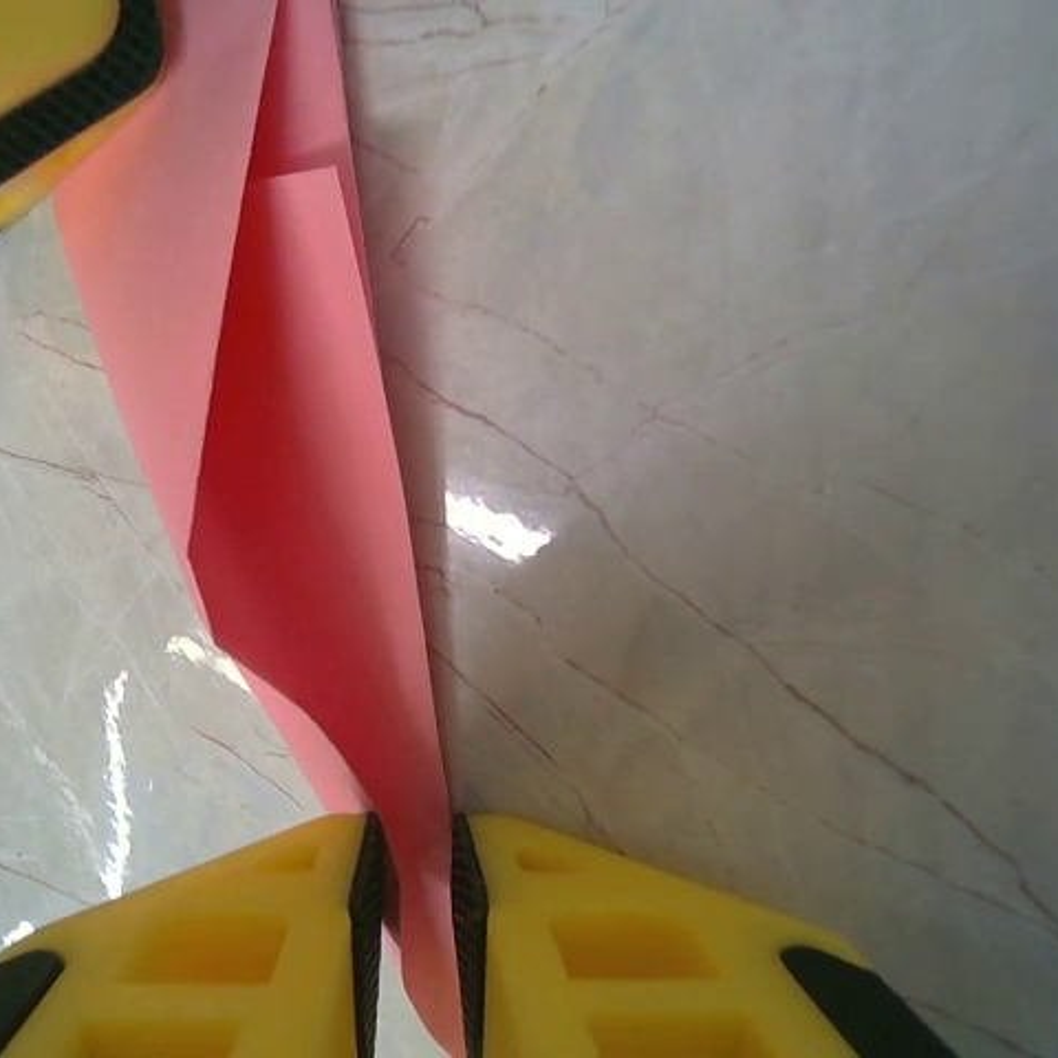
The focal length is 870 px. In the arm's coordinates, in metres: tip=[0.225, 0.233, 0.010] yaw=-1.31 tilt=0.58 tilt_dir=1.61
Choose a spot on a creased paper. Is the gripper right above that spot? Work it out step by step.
Creased paper: pixel (296, 441)
Where the gripper would land: (426, 851)
Offset right in the picture: about -0.014 m
Offset up in the picture: about 0.043 m
Picture right, in the arm's axes = (cos(yaw), sin(yaw)) = (cos(-1.31), sin(-1.31)) = (0.258, -0.966)
Picture up, in the arm's axes = (-sin(yaw), cos(yaw)) = (0.966, 0.258)
Move = offset right * picture right + offset up * picture up = -0.014 * (0.258, -0.966) + 0.043 * (0.966, 0.258) = (0.038, 0.025) m
New position = tip + move = (0.225, 0.233) + (0.038, 0.025) = (0.263, 0.258) m
Distance to move = sqrt(0.038^2 + 0.025^2) = 0.045 m
Lined up (within 0.02 m)? 0.045 >= 0.02, so no
